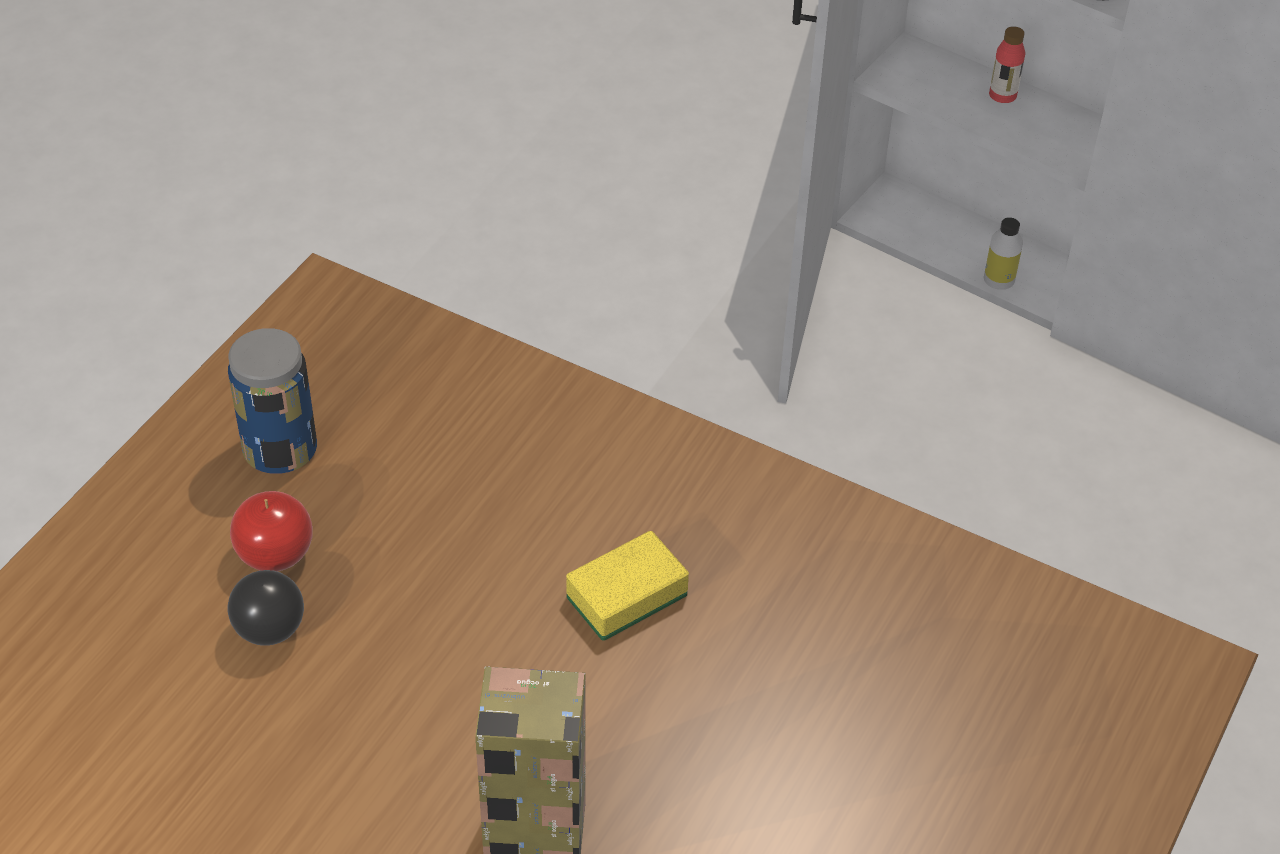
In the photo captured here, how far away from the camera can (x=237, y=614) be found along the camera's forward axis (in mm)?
1817

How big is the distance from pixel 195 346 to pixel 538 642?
5.315 feet

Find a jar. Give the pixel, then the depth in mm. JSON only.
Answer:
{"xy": [272, 400], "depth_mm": 1909}

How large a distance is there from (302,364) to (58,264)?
5.470 feet

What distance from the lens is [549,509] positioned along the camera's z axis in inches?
77.52

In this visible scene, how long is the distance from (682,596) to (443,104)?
6.644ft

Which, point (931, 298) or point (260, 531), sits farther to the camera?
point (931, 298)

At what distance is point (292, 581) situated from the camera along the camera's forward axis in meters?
1.843

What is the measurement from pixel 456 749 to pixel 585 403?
0.419m

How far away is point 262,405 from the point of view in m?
1.913

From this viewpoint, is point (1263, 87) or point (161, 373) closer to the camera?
point (1263, 87)

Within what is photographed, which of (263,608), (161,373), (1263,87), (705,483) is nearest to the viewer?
(263,608)

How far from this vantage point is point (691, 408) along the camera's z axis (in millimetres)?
3259

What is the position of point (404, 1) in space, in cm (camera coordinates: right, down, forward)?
(-44.7, -80.7, 394.5)

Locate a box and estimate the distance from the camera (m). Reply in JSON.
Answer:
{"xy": [531, 761], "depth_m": 1.589}

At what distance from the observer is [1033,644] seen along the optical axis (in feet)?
6.151

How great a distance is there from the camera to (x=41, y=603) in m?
1.883

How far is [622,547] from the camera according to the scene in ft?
6.220

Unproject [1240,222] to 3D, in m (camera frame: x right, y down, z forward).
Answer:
(0.869, -0.296, 3.010)
